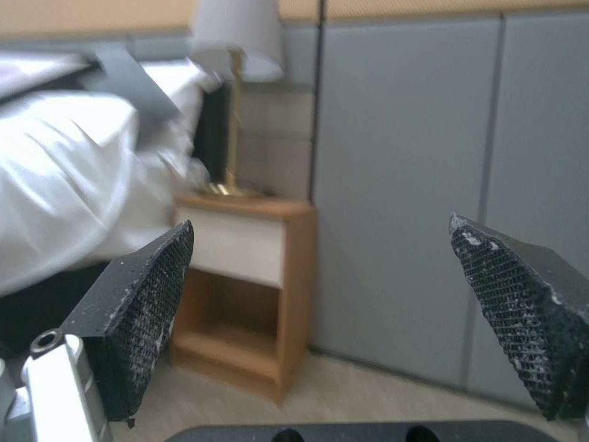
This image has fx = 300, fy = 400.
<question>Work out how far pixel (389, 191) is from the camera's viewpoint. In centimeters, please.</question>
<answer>101.3cm.</answer>
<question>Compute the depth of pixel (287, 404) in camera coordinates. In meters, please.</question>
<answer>0.873m.</answer>
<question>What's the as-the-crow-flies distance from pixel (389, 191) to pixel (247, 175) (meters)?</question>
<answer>0.504m.</answer>
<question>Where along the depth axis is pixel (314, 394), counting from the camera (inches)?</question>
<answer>35.9in.</answer>
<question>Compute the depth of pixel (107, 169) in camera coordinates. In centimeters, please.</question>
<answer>64.6cm.</answer>
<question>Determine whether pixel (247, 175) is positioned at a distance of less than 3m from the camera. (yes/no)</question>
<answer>Yes.</answer>
